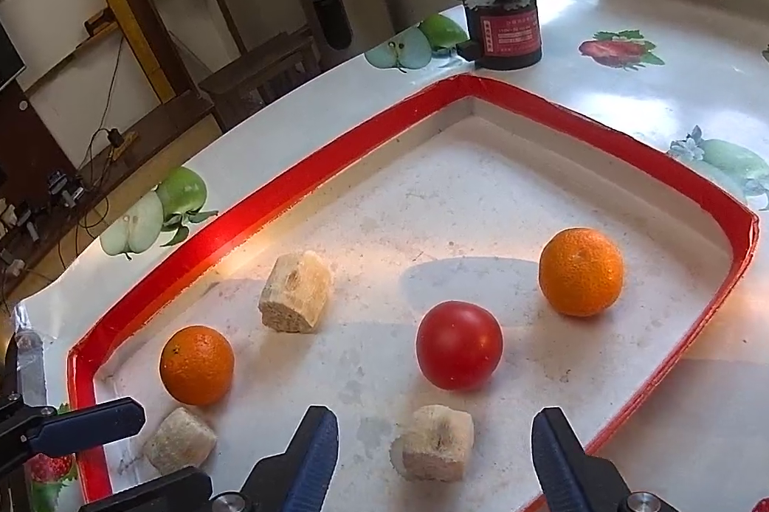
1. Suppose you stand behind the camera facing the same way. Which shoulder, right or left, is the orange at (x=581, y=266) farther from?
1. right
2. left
2. left
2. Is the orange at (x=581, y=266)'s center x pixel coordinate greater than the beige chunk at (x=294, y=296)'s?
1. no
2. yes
2. yes
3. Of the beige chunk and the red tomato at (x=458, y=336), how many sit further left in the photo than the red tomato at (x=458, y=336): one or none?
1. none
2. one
2. one
